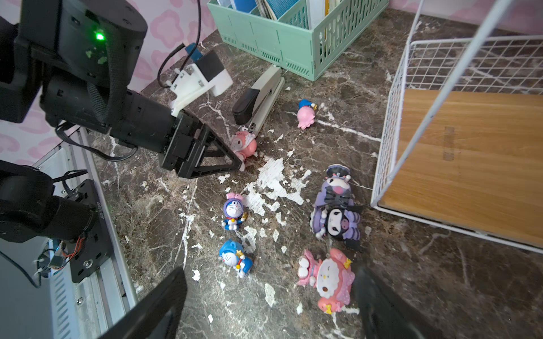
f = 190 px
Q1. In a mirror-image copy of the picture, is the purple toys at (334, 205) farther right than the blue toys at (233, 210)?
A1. no

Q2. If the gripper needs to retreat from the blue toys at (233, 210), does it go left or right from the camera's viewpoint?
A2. right

